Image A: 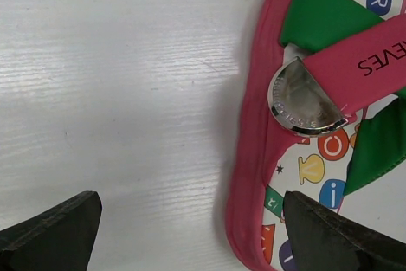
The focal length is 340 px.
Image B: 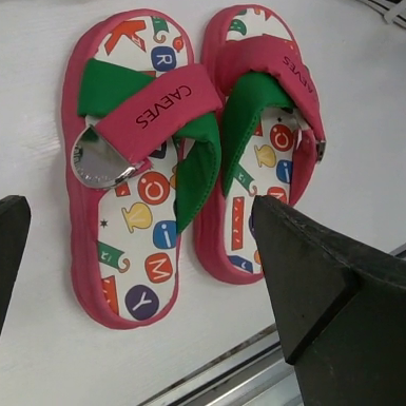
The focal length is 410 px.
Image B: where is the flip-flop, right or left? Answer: left
